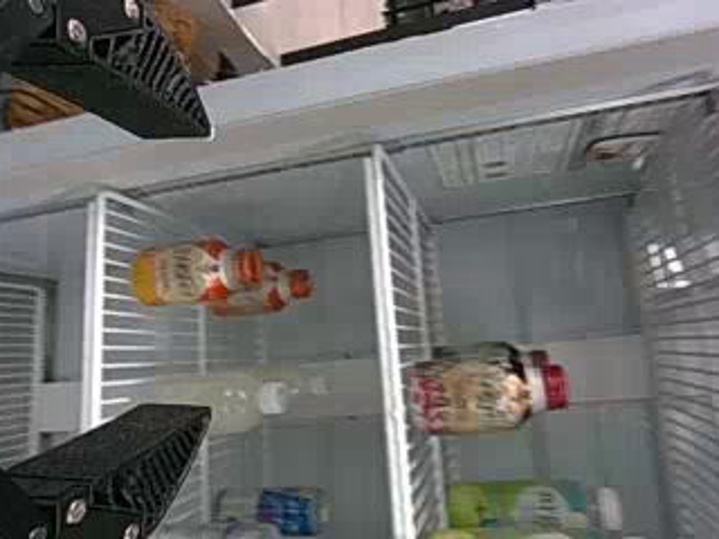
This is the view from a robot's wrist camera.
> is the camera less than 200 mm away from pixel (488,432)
no
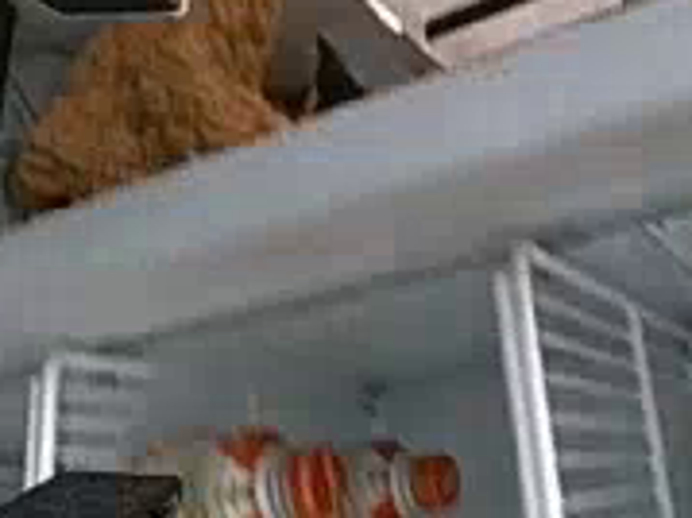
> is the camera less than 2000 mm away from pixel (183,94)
yes
